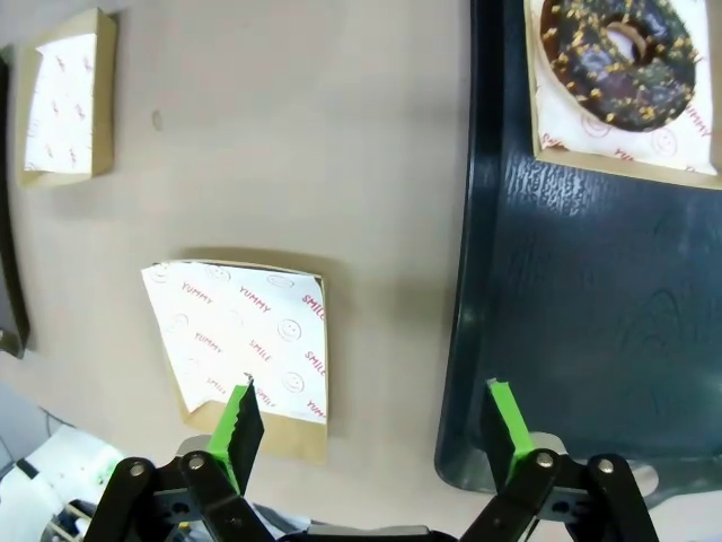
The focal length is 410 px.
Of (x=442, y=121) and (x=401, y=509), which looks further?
(x=401, y=509)

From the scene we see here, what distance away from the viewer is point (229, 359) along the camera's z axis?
1.007 ft

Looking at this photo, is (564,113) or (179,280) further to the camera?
(179,280)

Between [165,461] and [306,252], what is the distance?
0.30 m

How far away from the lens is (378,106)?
227 mm

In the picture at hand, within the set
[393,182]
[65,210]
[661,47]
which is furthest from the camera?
[65,210]

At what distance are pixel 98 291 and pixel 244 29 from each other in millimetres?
264

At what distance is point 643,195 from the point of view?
19.7 cm

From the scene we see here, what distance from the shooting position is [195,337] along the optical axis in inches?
11.67

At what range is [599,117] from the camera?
0.546 ft

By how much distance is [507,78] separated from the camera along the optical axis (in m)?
0.20

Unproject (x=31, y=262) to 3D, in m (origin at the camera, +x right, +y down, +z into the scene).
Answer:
(-0.372, -0.020, 0.353)

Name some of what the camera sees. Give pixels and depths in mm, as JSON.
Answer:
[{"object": "boxed dark chocolate donut", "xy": [619, 46], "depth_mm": 149}]

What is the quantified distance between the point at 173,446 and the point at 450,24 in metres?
0.43

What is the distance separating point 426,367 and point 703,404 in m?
0.22

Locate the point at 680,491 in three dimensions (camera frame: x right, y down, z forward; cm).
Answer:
(25.8, 17.1, 22.6)

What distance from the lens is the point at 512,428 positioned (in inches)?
4.26

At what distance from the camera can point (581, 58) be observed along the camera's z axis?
0.15 meters
